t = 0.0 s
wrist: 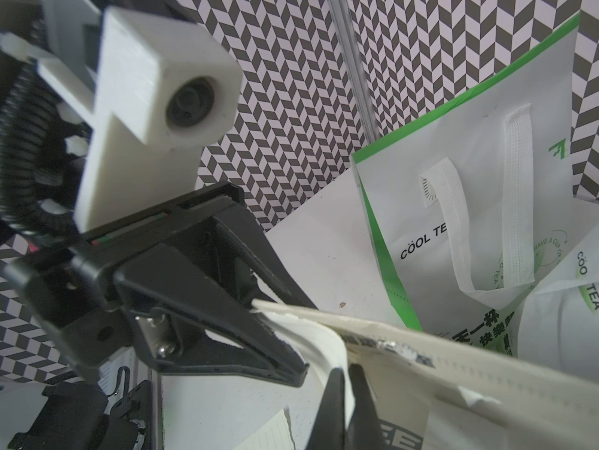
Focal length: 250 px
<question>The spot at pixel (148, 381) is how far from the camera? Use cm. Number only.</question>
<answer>46.4</answer>
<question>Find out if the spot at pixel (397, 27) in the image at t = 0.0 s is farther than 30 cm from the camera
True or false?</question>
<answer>true</answer>
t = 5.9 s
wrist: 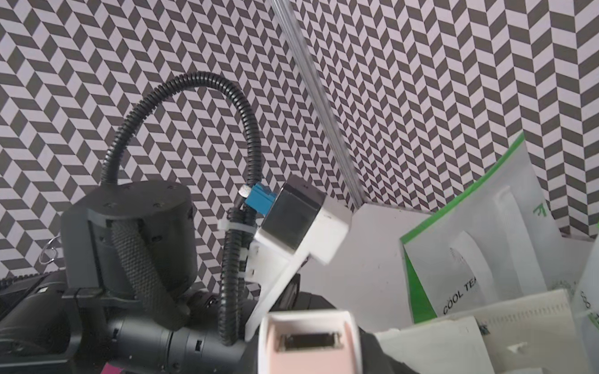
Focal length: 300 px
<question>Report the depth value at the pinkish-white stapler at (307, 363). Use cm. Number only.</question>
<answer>7.6</answer>
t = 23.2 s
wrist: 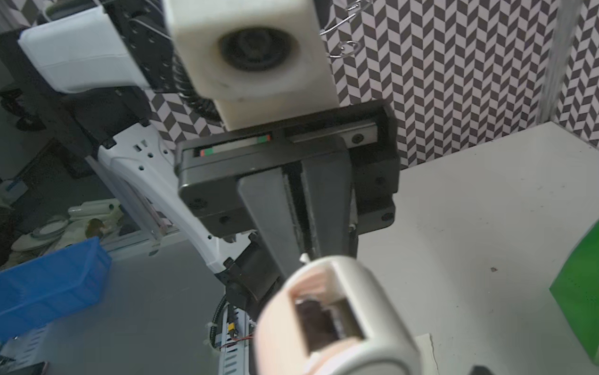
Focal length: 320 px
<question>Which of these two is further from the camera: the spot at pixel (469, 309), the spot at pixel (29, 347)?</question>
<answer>spot at pixel (29, 347)</answer>
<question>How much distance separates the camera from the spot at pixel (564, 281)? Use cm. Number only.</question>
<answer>37.5</answer>
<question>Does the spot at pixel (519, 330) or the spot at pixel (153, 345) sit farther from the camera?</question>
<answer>spot at pixel (153, 345)</answer>
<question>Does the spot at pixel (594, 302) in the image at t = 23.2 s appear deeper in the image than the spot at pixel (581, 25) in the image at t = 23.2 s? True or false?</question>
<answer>false</answer>
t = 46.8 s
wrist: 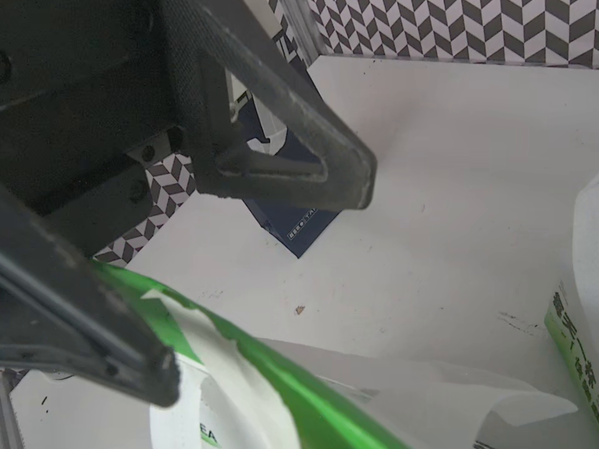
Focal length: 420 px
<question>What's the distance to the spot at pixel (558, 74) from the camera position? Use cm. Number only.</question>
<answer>47.8</answer>
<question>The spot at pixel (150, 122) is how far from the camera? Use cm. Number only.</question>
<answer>13.7</answer>
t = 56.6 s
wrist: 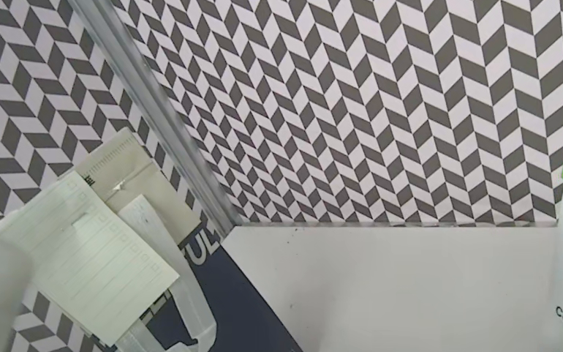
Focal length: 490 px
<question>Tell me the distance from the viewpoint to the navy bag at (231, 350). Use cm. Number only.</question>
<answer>42.2</answer>
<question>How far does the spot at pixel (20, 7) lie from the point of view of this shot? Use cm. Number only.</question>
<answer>62.9</answer>
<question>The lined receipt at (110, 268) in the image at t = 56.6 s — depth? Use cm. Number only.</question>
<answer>35.7</answer>
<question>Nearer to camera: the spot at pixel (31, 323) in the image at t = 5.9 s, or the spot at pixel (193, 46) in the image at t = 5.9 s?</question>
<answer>spot at pixel (31, 323) in the image at t = 5.9 s</answer>
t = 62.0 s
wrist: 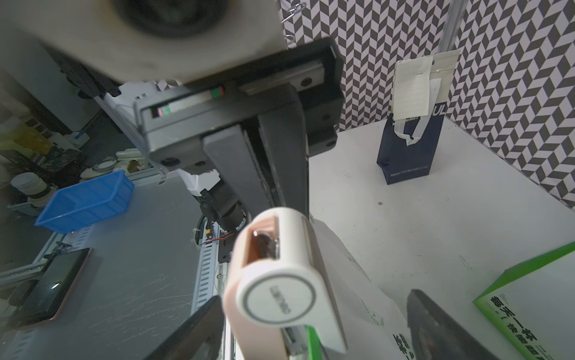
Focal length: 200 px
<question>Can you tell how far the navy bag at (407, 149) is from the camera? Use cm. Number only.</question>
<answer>48.6</answer>
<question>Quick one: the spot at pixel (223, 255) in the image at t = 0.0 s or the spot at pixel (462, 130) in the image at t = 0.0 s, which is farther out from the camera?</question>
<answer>spot at pixel (462, 130) in the image at t = 0.0 s</answer>
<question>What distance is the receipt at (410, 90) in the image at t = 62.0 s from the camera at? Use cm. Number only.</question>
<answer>39.6</answer>
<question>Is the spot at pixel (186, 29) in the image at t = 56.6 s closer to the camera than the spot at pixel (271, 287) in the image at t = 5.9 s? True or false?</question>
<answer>false</answer>
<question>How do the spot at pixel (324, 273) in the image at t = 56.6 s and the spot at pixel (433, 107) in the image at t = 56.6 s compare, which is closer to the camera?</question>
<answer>spot at pixel (433, 107) in the image at t = 56.6 s</answer>
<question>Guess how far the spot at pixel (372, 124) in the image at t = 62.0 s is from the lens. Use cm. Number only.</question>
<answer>75.0</answer>
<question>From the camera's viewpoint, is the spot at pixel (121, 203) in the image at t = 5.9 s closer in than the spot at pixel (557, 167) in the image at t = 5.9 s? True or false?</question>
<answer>true</answer>
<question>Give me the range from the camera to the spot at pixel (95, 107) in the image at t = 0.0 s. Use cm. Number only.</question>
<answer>9.0</answer>
